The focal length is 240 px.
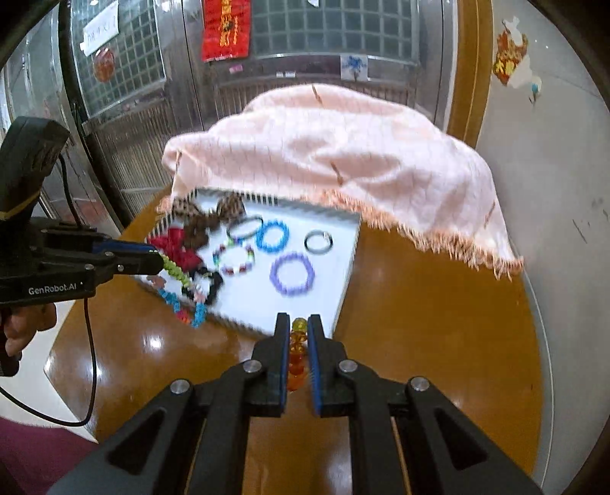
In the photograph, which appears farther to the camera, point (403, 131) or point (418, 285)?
point (403, 131)

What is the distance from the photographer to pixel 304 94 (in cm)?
51.1

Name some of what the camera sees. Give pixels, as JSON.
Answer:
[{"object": "green-blue bracelet", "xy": [179, 281]}]

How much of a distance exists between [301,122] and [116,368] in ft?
1.948

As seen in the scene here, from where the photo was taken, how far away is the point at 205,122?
0.697 meters

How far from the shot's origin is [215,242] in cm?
37.6

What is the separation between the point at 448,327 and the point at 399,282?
0.098 metres

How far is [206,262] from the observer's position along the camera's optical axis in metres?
0.350

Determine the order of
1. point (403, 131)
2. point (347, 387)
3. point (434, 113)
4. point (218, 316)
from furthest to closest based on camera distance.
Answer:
point (434, 113)
point (403, 131)
point (218, 316)
point (347, 387)

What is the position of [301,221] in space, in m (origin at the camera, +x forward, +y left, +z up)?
(0.398, -0.012, 0.068)

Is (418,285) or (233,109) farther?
(233,109)

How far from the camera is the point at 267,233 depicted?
0.383 metres

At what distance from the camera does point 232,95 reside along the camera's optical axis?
0.608 metres

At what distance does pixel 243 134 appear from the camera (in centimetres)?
42.3

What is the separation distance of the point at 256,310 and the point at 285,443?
6.66 inches

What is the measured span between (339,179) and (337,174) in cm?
1.1

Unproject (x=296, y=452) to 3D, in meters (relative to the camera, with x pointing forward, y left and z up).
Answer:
(0.179, -0.001, -0.196)

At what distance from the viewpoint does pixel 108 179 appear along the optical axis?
1.005 m
